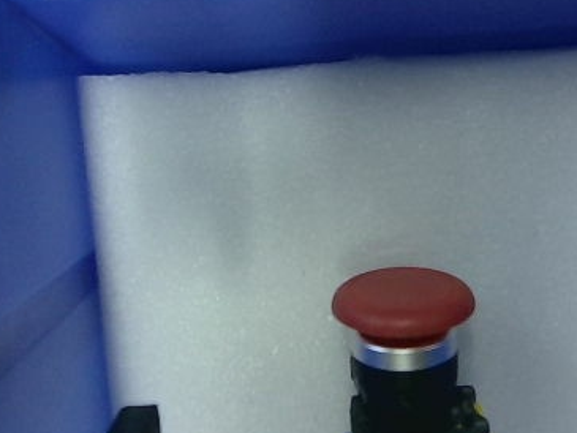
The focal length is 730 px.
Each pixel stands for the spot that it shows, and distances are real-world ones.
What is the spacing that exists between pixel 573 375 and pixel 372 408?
68 millimetres

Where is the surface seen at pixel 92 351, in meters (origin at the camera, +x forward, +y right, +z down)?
(0.221, -0.057, 0.039)

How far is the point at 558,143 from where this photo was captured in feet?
0.684

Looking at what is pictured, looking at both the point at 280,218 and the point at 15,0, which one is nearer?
the point at 15,0

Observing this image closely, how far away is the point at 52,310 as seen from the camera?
7.75 inches

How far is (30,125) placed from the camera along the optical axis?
18.6 centimetres

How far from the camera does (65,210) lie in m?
0.205

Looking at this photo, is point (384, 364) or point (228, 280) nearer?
point (384, 364)

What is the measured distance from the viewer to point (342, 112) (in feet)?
0.692

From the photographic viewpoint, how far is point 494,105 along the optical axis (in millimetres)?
208

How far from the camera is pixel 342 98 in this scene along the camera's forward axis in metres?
0.210

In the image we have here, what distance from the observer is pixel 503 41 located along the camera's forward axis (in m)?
0.201

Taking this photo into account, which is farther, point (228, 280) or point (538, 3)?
point (228, 280)

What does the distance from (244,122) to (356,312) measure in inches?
2.51

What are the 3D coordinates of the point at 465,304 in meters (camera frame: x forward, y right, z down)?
(0.192, 0.046, 0.023)

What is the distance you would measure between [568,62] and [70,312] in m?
0.157

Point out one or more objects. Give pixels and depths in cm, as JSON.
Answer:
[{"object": "red-capped button", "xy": [403, 383], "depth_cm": 19.4}]

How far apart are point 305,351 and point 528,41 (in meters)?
0.113
